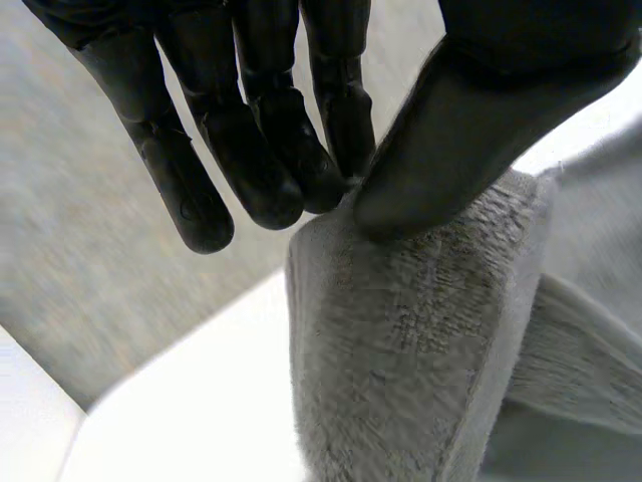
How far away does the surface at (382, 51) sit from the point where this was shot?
73.2 centimetres
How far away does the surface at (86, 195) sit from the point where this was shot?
59.2 centimetres
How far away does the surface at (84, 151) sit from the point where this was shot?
58.4 centimetres
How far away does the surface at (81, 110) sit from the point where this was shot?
57.6 centimetres
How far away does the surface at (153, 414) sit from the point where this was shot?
49.6 centimetres
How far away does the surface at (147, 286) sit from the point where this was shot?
64.0 centimetres
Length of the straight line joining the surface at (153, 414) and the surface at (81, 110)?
44.3 centimetres
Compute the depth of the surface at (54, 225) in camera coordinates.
58.3 centimetres
